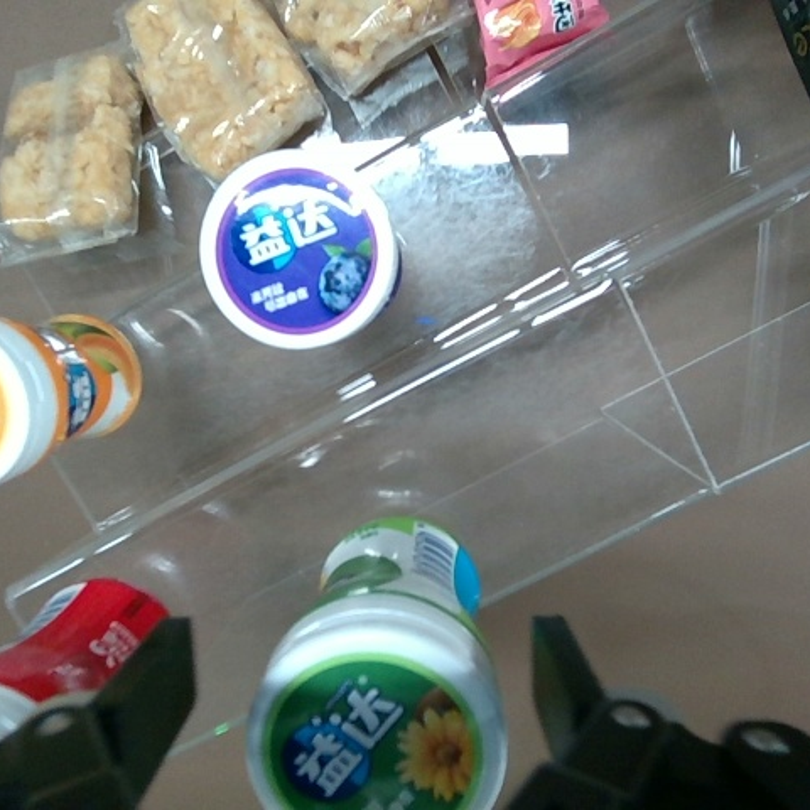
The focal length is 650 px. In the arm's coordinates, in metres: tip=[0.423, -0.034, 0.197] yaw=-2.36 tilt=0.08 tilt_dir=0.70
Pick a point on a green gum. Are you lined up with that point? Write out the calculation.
Green gum: pixel (377, 711)
Spot straight below the gripper: (368, 629)
Gap right in the image ≈ 0.006 m
Gap up in the image ≈ -0.006 m
Image right, in the arm's axes = (cos(yaw), sin(yaw)) = (cos(-2.36), sin(-2.36)) = (-0.710, -0.704)
Image up, in the arm's axes = (-sin(yaw), cos(yaw)) = (0.704, -0.710)
Move = gap right * image right + gap up * image up = 0.006 * (-0.710, -0.704) + (-0.006) * (0.704, -0.710) = (-0.008, 0.000) m
Goal = tip + move = (0.423, -0.034) + (-0.008, 0.000) = (0.415, -0.034) m
Distance to move = sqrt((-0.008)^2 + 0.000^2) = 0.008 m
Lined up (within 0.02 m)? 0.008 < 0.02, so yes
